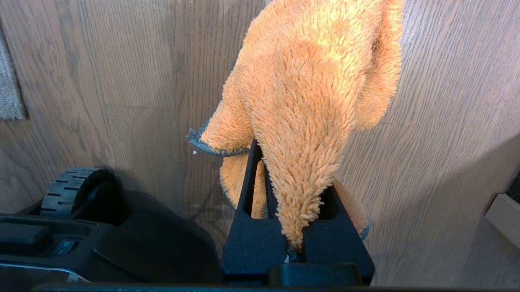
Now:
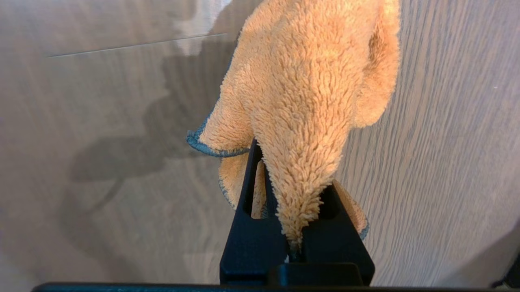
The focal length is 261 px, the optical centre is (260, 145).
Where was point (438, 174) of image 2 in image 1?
[465, 52]
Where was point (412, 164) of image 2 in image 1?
[448, 37]
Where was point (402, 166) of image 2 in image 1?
[441, 36]
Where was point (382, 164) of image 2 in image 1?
[427, 30]
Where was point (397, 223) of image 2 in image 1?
[427, 93]
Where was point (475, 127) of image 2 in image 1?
[500, 14]
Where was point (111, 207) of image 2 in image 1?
[245, 15]
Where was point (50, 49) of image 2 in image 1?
out of view
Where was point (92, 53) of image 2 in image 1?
out of view
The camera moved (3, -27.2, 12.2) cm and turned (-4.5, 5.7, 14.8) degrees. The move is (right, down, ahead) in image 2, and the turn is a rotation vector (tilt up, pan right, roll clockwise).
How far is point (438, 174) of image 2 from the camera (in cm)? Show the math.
In image 1: (465, 52)
Lens distortion: small
With the camera's turn undone = (465, 52) rotated by (4.5, -5.7, -14.8) degrees = (402, -10)
Parallax in y = -10 - 174 = -184 px
Pixels from centre = -10 - 145 = -155 px
Depth = (focal length × move down - pixels from centre × move ahead) / parallax = (261 × (-27.2) - (-155) × 12.2) / (-184) = (-7099.2 - (-1891)) / (-184) = -5208.2 / (-184) = 28.3 cm
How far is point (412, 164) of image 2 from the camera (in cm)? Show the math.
In image 1: (448, 37)
Lens distortion: small
With the camera's turn undone = (448, 37) rotated by (4.5, -5.7, -14.8) degrees = (383, -22)
Parallax in y = -22 - 164 = -186 px
Pixels from centre = -22 - 145 = -167 px
Depth = (focal length × move down - pixels from centre × move ahead) / parallax = (261 × (-27.2) - (-167) × 12.2) / (-186) = (-7099.2 - (-2037.4)) / (-186) = -5061.8 / (-186) = 27.2 cm
